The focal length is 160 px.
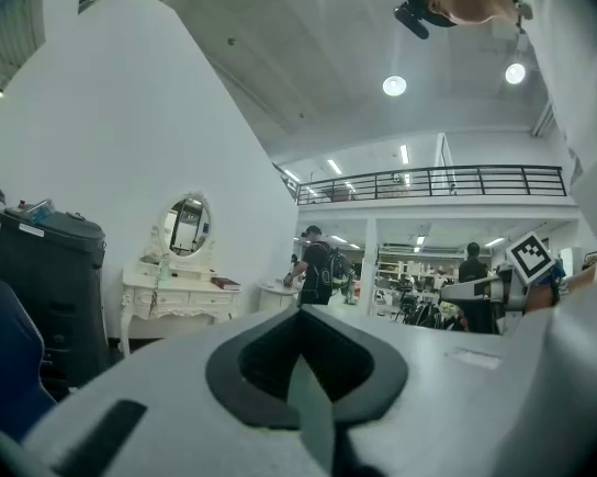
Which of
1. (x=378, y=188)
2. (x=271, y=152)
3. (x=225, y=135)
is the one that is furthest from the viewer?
(x=271, y=152)

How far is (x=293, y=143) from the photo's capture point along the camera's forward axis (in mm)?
5858

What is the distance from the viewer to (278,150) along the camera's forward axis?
6.295 metres

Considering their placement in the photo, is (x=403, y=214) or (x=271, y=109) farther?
(x=271, y=109)

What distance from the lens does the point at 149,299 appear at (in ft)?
2.790

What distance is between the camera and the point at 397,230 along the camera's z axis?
4511 mm

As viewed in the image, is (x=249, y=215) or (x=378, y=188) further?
(x=378, y=188)

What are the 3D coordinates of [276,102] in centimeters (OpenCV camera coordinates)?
(-71.0, -443.1, 440.6)

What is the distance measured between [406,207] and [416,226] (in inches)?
44.92

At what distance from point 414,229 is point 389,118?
3.300 meters

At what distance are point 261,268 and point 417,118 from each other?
5.391m

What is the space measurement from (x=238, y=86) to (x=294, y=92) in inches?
70.04

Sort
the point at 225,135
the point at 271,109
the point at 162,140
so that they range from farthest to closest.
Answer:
the point at 271,109, the point at 225,135, the point at 162,140

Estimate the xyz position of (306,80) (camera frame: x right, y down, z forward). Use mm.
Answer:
(270, -4455, 3554)

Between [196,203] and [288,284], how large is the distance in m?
1.462

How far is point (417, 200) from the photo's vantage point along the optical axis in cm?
316.1

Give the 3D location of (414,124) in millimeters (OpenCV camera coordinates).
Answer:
(3265, -3121, 3500)

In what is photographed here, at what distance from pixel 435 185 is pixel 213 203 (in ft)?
15.623

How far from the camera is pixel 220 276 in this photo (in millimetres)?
1721

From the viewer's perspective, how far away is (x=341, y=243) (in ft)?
20.592

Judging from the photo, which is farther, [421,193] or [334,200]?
[334,200]

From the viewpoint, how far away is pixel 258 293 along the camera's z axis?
220.1cm

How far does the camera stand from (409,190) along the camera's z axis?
342.4 cm
